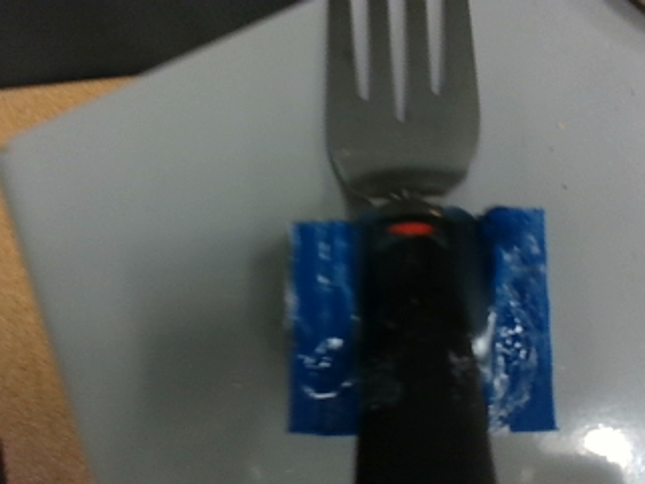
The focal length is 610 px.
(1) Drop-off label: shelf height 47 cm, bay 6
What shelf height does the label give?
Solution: 47 cm
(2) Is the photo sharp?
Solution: No, it is somewhat blurry, with a bright glare near the bottom right.
(3) how far is the fork at pixel column 406, row 150 from the black handle at pixel column 416, row 343 in real life
I need it in metres. Reply in plain English.
Solution: The 3D distance between the black handle at pixel column 416, row 343 and the fork at pixel column 406, row 150 comes to 0.076 meters.
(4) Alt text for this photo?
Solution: Dark-handled fork over a blue patch
(5) how far away is the fork at pixel column 406, row 150 from the camera in this shot
I need it in metres. Reply in plain English.
Solution: The fork at pixel column 406, row 150 is at a depth of 0.170 meters.
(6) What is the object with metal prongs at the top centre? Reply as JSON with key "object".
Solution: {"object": "fork"}
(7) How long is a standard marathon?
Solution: A standard marathon is about 42.2 kilometres long.
